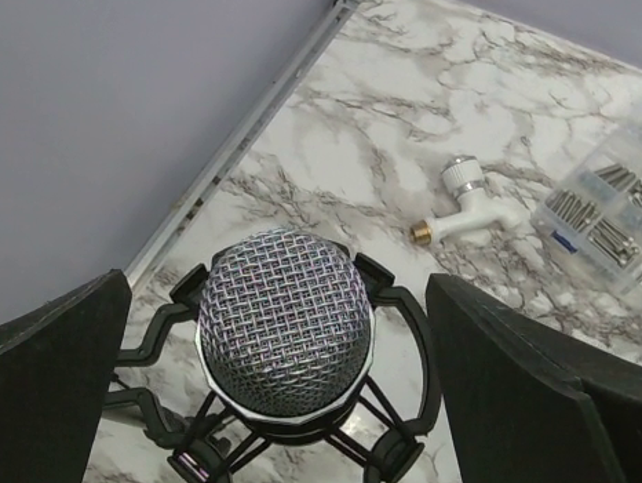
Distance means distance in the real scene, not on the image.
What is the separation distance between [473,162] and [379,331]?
18.9 centimetres

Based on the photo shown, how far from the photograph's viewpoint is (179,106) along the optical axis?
1.669ft

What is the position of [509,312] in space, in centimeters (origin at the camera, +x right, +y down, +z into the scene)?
(3.9, 1.5, 11.3)

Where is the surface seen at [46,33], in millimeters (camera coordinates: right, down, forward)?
(-176, -132, 332)

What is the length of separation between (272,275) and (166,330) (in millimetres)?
82

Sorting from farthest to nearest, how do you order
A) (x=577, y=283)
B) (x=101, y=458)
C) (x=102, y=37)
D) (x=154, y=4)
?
(x=577, y=283), (x=101, y=458), (x=154, y=4), (x=102, y=37)

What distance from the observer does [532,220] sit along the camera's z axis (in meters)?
0.542

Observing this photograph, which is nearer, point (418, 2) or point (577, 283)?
point (577, 283)

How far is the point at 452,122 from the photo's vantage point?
592 mm

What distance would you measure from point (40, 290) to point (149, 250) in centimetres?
11.7

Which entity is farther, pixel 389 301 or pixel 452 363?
pixel 389 301

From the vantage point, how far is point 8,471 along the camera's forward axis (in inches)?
3.48

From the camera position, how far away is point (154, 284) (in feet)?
1.679

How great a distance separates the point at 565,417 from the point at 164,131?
0.485m

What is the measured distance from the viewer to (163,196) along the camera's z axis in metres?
0.555

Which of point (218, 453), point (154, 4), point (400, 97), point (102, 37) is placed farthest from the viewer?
point (400, 97)

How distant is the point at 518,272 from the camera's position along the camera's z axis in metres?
0.523

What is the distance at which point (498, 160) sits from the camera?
57.3 centimetres

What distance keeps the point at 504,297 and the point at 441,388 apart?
401 mm

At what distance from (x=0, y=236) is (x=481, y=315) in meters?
0.379

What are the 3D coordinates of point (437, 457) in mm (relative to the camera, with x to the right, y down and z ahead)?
(96, 179, 457)

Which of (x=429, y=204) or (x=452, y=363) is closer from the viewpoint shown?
(x=452, y=363)

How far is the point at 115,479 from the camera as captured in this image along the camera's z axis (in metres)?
0.444
